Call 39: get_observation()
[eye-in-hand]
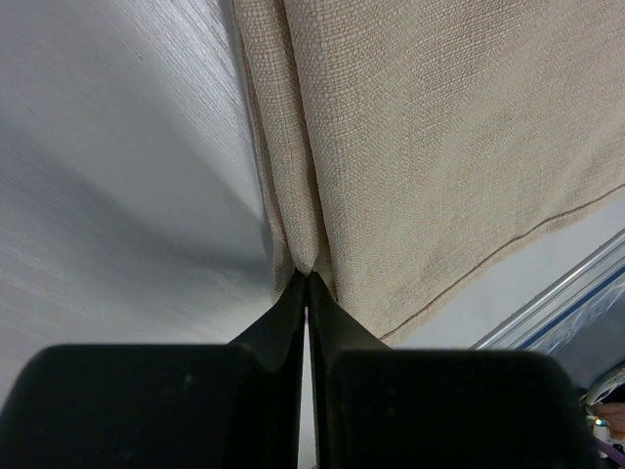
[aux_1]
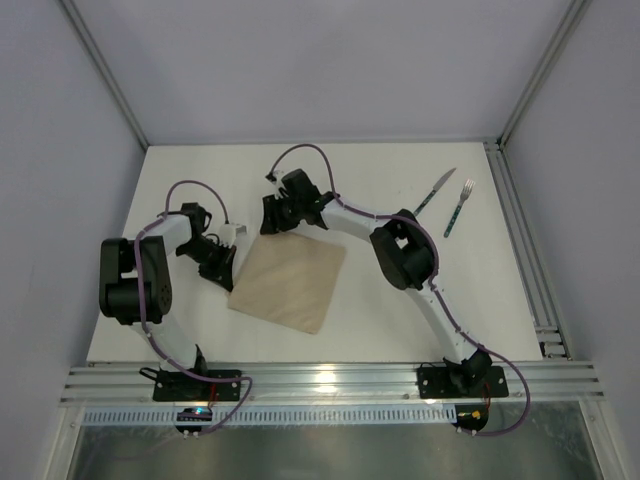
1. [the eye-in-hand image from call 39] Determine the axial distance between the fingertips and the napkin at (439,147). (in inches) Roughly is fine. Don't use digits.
One inch
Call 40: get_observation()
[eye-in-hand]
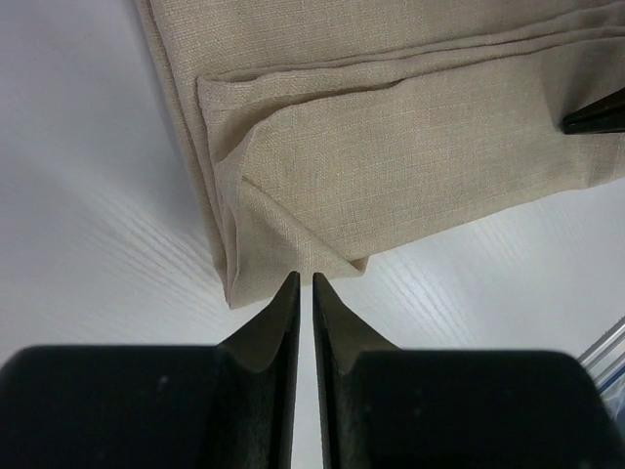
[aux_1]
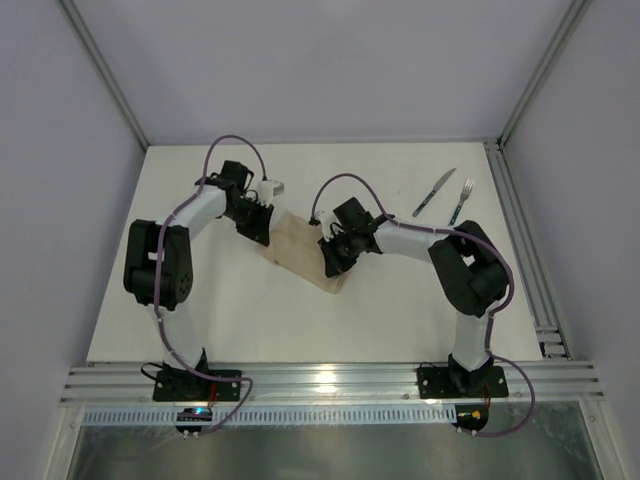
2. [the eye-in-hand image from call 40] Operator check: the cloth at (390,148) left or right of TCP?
Right
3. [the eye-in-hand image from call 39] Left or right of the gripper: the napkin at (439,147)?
Right
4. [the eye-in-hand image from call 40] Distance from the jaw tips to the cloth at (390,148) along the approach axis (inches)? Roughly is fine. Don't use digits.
Three inches
